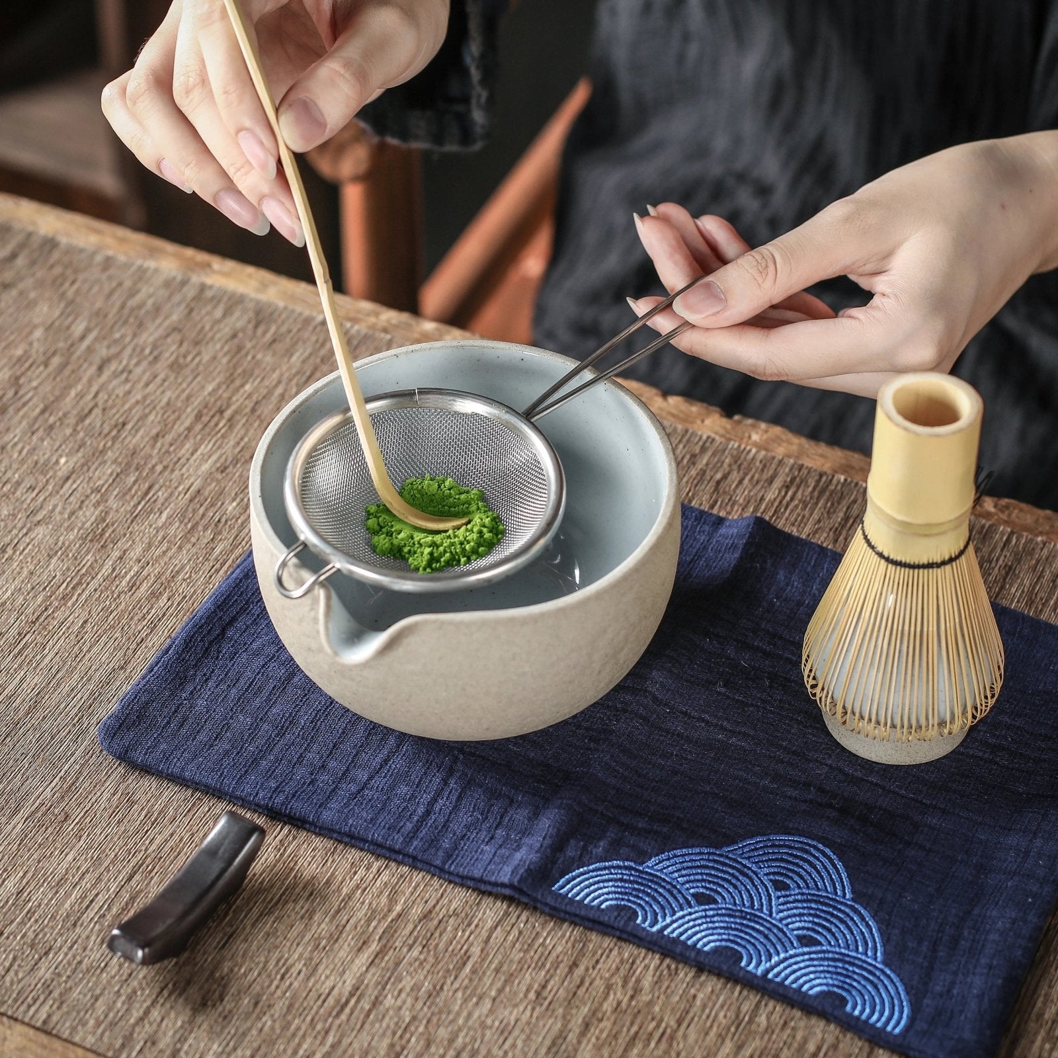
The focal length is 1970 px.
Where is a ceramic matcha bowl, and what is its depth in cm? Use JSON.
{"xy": [513, 616], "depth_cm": 49.7}
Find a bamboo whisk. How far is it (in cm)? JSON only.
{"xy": [910, 588], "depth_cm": 51.3}
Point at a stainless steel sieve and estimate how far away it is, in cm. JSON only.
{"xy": [436, 452], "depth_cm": 59.3}
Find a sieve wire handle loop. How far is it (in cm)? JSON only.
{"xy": [602, 352], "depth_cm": 56.6}
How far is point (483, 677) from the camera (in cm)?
51.0
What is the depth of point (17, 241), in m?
0.733
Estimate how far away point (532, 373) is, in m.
0.587
